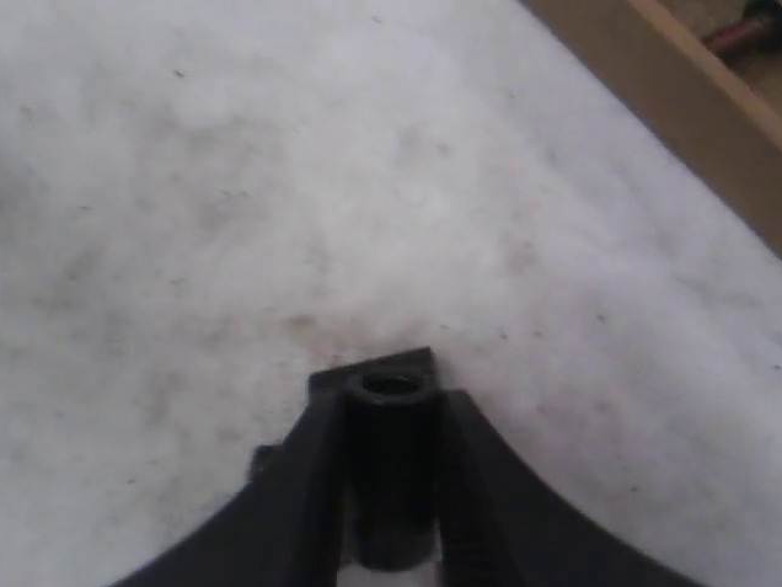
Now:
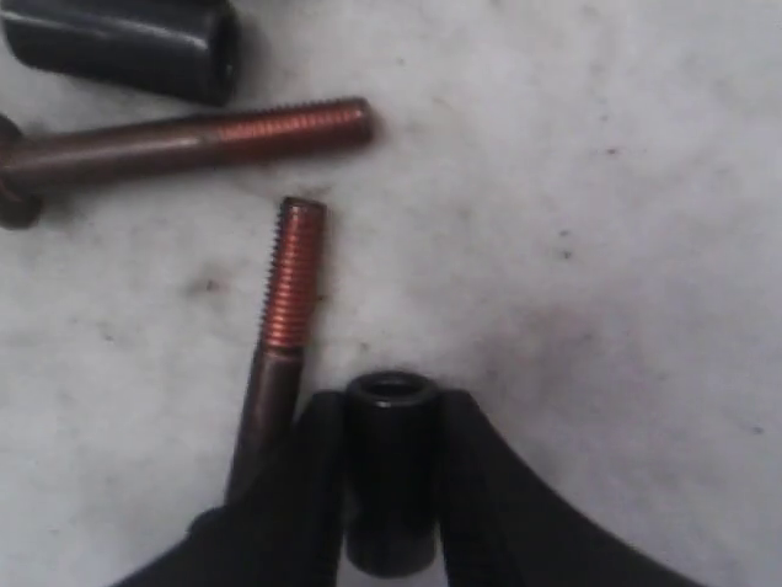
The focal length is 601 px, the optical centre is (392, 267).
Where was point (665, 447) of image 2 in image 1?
out of view
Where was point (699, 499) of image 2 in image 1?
out of view
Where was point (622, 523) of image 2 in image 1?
out of view
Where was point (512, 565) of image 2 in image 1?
on the gripper
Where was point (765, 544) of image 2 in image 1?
out of view
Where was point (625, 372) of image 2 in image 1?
out of view
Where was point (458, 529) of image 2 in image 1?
on the gripper
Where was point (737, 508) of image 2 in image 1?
out of view
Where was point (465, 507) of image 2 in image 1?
on the gripper
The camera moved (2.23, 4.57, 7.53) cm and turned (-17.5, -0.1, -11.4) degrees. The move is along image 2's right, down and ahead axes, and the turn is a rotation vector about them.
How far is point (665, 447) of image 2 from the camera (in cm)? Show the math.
Match in image 1: out of view, so can't triangulate
Depth by eye ≈ 11.9 cm
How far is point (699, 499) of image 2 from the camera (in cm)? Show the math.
Match in image 1: out of view, so can't triangulate
Depth by eye ≈ 12.1 cm
